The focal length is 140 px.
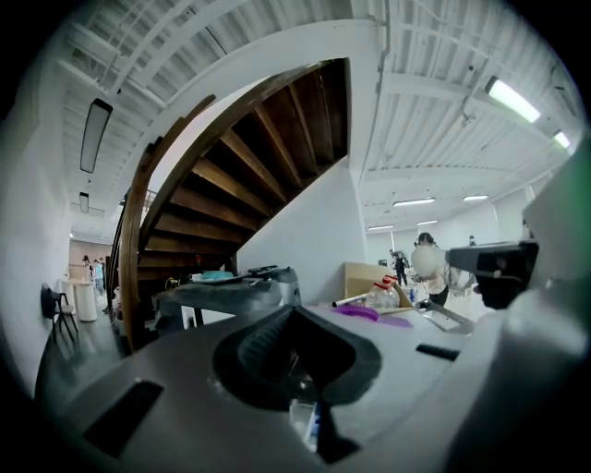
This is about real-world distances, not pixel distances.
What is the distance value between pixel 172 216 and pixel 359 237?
1.929 meters

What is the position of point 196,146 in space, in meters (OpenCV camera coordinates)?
(-0.601, -0.562, 0.674)

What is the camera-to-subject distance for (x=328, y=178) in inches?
68.24

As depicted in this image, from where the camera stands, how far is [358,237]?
1.592 m

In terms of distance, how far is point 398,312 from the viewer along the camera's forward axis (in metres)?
0.589

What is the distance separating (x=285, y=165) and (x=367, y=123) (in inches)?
35.16

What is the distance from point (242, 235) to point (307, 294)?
1.160 meters

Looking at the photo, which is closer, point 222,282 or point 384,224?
point 222,282

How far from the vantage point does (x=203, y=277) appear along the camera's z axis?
0.756m

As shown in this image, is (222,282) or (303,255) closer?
(222,282)

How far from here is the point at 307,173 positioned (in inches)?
64.00

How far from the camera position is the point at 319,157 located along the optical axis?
1.547m

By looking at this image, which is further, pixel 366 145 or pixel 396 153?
pixel 396 153

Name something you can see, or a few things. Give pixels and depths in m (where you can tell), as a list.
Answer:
- drawer (305, 422)
- wooden staircase (232, 186): 1.091 m

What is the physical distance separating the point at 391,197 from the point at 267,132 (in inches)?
145.77

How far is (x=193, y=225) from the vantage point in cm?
114.3

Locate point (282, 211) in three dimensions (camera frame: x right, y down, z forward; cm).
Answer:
(-14.3, -33.6, 181.5)

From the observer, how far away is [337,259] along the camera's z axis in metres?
1.605
